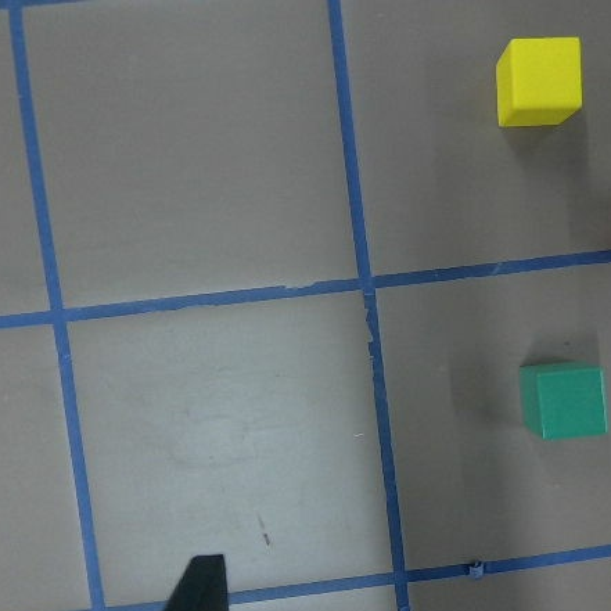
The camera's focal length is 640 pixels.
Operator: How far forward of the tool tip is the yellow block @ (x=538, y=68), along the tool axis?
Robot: 31.4 centimetres.
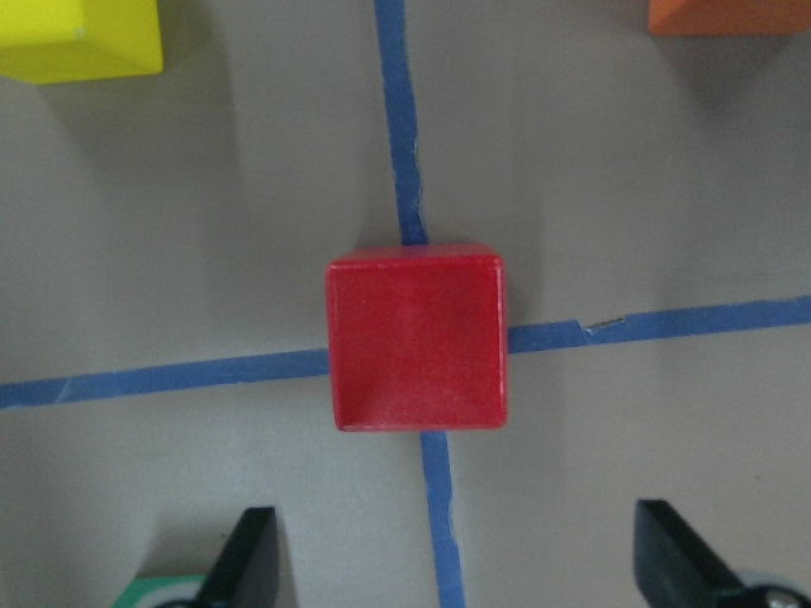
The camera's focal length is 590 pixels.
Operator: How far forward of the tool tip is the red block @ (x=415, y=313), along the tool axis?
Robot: 0.8 centimetres.
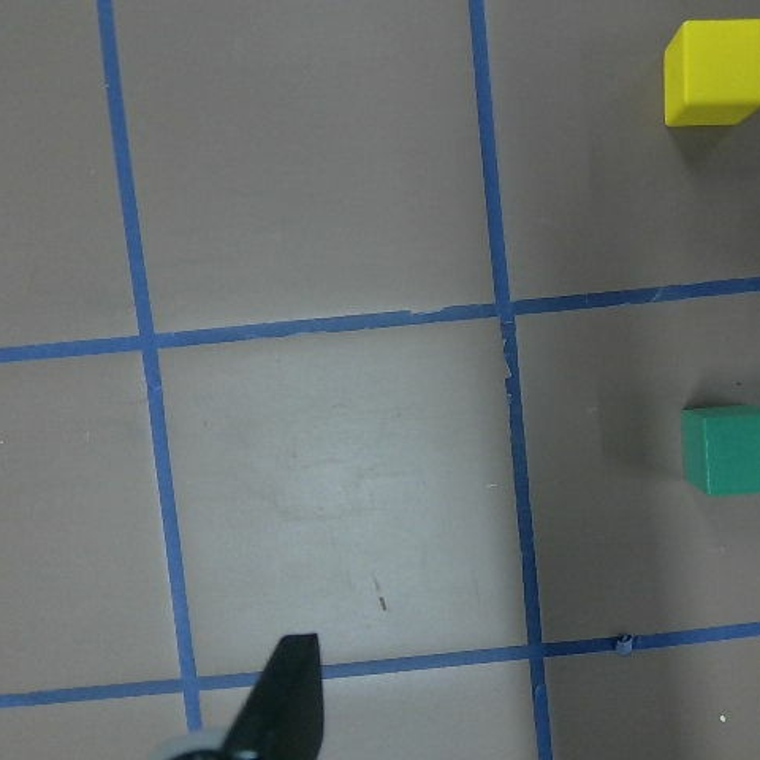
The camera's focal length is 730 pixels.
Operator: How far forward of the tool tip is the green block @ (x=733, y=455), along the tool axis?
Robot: 29.1 centimetres.
